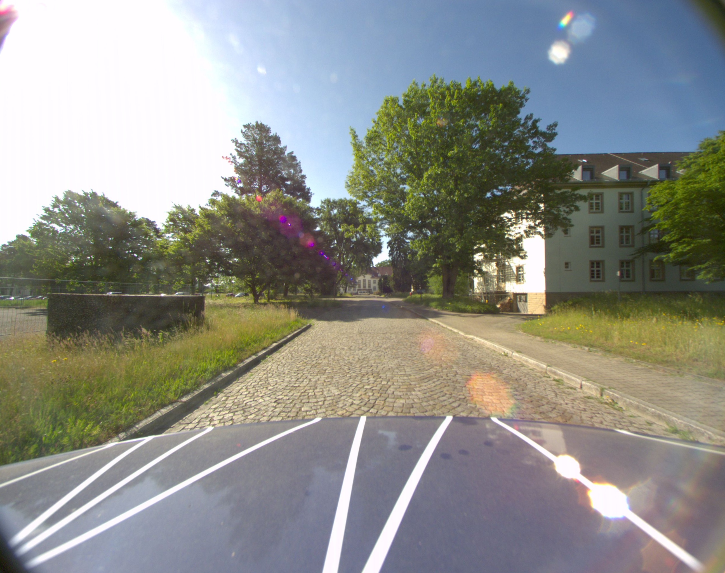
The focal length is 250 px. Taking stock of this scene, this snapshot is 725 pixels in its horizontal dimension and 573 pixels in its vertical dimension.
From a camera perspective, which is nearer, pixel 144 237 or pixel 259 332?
pixel 259 332

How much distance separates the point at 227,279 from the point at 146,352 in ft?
84.2

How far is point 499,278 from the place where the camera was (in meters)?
35.1

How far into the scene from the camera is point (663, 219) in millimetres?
22004

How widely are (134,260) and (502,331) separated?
32452mm

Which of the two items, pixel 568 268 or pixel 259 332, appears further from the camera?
pixel 568 268

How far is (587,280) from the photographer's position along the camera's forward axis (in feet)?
84.9

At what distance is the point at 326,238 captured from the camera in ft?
85.4

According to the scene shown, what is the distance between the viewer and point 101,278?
2299 centimetres

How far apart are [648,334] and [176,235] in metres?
31.4

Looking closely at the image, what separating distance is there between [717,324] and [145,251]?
39.2 m

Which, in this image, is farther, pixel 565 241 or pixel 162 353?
pixel 565 241

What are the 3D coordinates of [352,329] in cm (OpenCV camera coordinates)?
(-48, 172, 1104)

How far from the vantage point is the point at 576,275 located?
25.9 m

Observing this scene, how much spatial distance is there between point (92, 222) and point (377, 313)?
27.2 meters

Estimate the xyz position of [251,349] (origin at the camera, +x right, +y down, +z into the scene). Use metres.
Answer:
(-2.88, 1.53, 6.50)

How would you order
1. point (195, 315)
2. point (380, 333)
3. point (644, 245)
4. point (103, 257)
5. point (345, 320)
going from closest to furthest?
point (195, 315), point (380, 333), point (345, 320), point (103, 257), point (644, 245)

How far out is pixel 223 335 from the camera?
657 cm

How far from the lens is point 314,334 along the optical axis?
33.5ft

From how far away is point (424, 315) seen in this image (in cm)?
1612

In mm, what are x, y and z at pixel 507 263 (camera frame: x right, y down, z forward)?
(18524, -3338, 32813)

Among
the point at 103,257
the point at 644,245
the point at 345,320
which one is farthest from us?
the point at 644,245

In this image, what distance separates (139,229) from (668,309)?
39.1 metres
